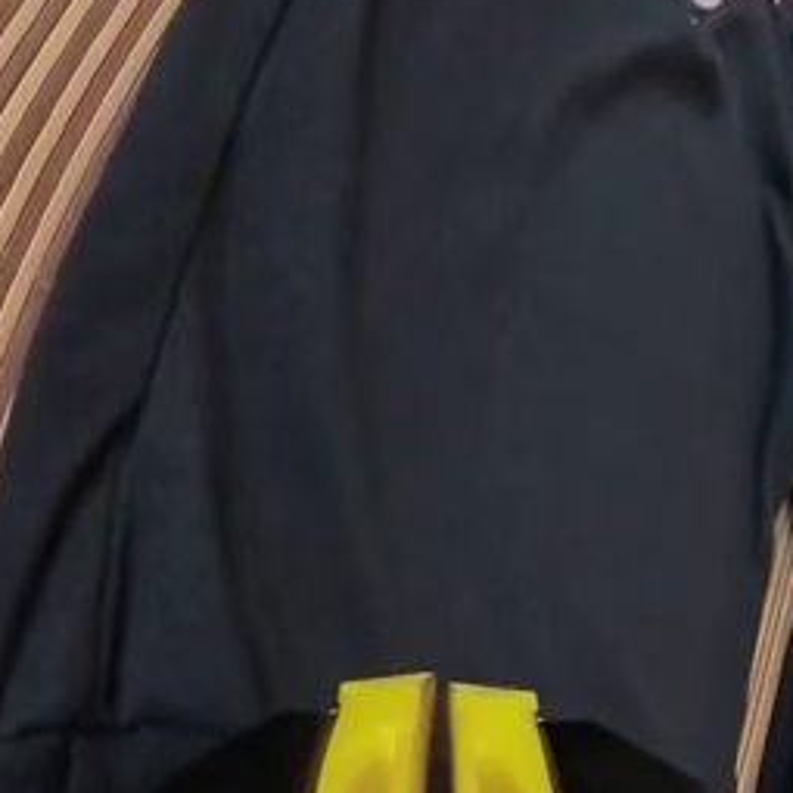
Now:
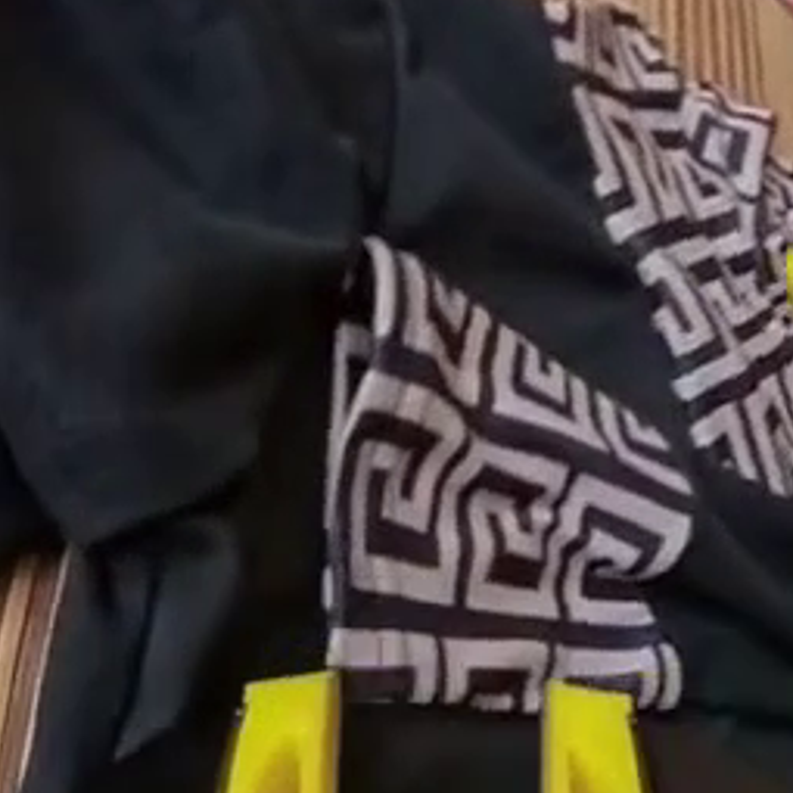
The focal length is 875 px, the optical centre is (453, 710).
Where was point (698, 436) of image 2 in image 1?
out of view
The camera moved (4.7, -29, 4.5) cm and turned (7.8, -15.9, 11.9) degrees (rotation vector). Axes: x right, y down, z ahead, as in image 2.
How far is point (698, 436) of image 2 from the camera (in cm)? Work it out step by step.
Same point in image 1: out of view, so can't triangulate
Depth ≈ 32.8 cm
